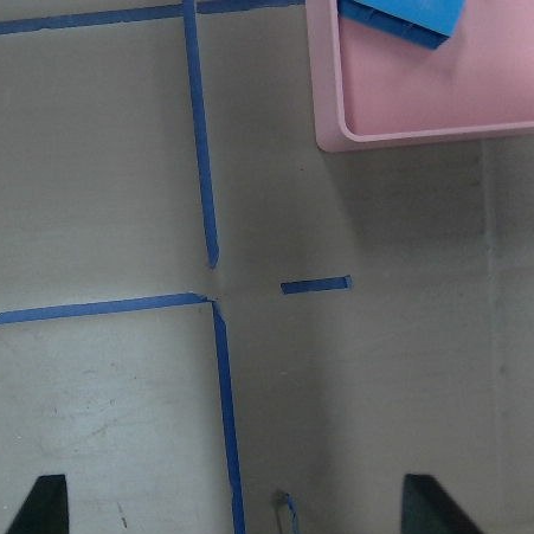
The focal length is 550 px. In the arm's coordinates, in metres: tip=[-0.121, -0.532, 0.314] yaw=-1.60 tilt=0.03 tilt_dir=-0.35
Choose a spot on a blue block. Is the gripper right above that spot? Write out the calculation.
Blue block: at (425, 23)
Where the gripper would land: (207, 324)
Gap right in the picture ≈ 0.171 m
Gap up in the picture ≈ 0.242 m
Picture right, in the arm's axes = (cos(yaw), sin(yaw)) = (cos(-1.60), sin(-1.60)) = (-0.029, -1.000)
Picture up, in the arm's axes = (-sin(yaw), cos(yaw)) = (1.000, -0.029)
Move = gap right × picture right + gap up × picture up = 0.171 × (-0.029, -1.000) + 0.242 × (1.000, -0.029) = (0.237, -0.178) m
Goal = tip + move = (-0.121, -0.532) + (0.237, -0.178) = (0.116, -0.710) m
Distance to move = √(0.237² + (-0.178)²) = 0.296 m
Lined up (within 0.02 m)? 0.296 ≥ 0.02, so no
